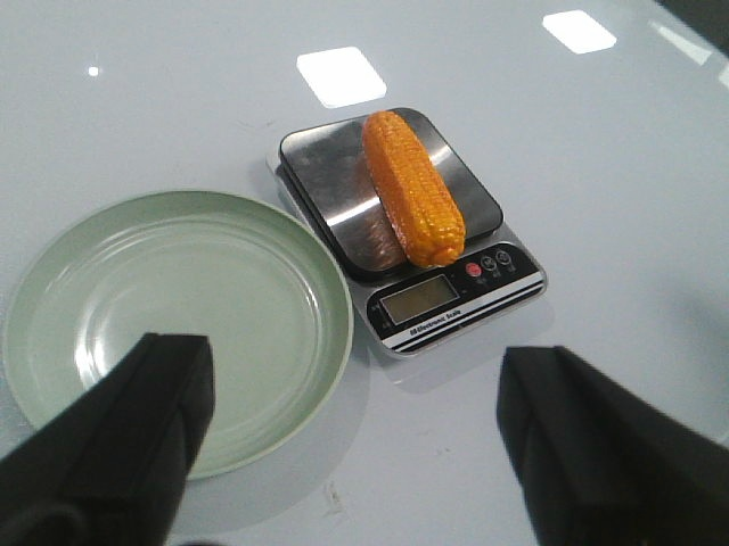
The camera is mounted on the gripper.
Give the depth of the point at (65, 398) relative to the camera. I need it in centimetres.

The depth is 31.4 cm.

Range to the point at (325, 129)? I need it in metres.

Depth: 0.444 m.

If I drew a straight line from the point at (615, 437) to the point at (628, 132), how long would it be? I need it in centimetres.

The distance is about 58.2 cm.

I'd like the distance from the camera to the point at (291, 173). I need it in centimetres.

41.2 cm.

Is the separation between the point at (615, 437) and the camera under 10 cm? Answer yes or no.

Yes

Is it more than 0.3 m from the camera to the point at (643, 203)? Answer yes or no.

Yes

